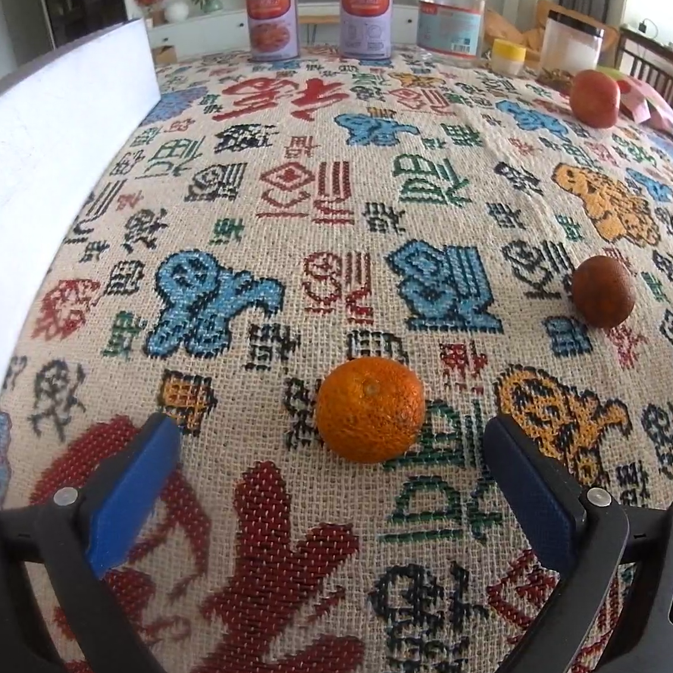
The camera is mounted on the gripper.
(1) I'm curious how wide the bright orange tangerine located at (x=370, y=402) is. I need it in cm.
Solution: About 3.1 centimeters, judging by the image.
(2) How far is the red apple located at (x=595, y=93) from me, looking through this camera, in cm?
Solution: Close to 25.1 centimeters.
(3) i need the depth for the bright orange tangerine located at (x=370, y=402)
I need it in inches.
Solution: About 3.7 inches from the camera.
